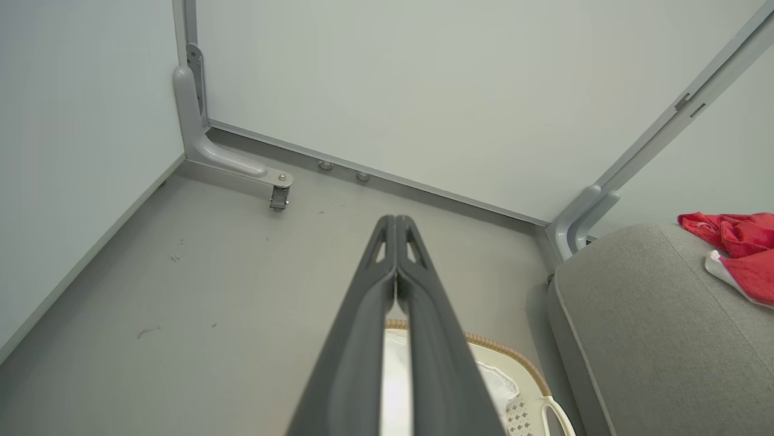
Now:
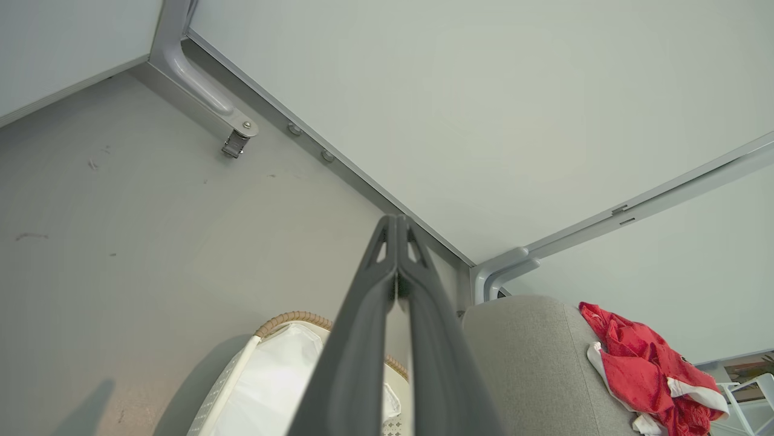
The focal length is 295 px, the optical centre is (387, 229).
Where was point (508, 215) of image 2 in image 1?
[559, 158]
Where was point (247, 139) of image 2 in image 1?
[287, 189]
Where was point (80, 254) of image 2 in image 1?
[189, 331]
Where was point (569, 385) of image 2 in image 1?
[698, 308]
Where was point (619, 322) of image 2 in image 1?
[732, 220]
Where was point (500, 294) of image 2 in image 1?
[588, 242]
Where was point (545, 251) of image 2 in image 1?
[619, 180]
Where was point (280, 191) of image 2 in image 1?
[331, 223]
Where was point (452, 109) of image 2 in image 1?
[456, 80]
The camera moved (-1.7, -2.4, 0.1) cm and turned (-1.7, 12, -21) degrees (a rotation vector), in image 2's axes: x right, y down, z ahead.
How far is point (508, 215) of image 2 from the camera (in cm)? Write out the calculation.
Match in image 1: (559, 158)
Lens distortion: small
Corrected for the turn = (559, 158) rotated by (1.7, -12, 21) degrees = (500, 206)
Shift in y = 206 - 215 = -9 px, too small to triangulate
Depth ~ 79.9 cm
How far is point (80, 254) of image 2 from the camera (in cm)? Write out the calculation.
Match in image 1: (189, 331)
Lens distortion: too large to triangulate
Depth ~ 38.5 cm
